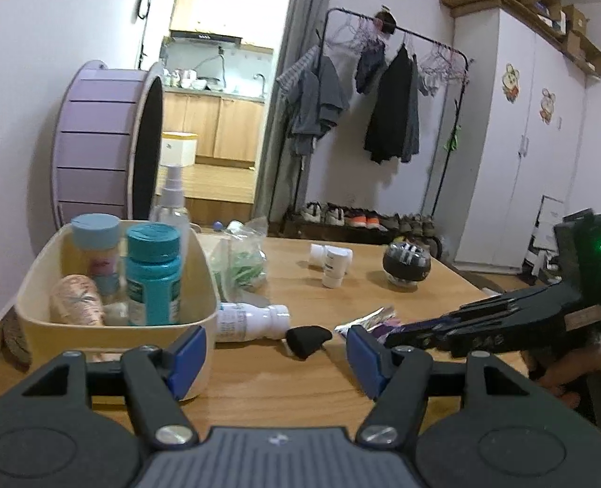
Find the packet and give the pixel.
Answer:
(371,318)

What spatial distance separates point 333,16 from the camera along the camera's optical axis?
180.9cm

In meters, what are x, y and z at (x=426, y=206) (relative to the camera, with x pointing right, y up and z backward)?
(0.931, 0.275, -2.473)

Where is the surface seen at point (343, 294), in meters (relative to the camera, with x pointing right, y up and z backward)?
(0.054, -0.063, -0.438)

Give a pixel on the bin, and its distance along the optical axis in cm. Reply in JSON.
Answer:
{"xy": [112, 339], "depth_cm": 17.1}

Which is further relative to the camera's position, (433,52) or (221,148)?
(221,148)

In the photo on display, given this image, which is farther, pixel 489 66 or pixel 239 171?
pixel 239 171

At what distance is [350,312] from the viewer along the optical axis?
0.40 meters

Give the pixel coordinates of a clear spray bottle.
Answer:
(171, 202)

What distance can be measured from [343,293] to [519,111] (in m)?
2.28

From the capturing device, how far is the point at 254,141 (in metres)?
3.58

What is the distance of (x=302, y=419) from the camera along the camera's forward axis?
22.8 cm

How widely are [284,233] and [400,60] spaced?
1.28m

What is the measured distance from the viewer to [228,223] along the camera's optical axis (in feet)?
7.45

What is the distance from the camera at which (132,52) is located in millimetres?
1990

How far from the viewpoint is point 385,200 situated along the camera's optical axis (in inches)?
95.30

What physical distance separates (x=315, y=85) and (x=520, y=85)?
142.7 cm

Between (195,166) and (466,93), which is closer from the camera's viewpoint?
(466,93)

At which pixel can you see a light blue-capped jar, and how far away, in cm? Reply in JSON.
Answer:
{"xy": [96, 246], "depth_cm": 27.8}

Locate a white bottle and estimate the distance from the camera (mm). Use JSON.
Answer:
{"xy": [251, 320], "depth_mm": 292}

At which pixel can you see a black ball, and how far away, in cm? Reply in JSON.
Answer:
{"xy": [407, 263], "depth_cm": 47.0}

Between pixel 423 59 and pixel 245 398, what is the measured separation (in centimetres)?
233.7

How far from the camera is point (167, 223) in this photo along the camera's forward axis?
0.29m
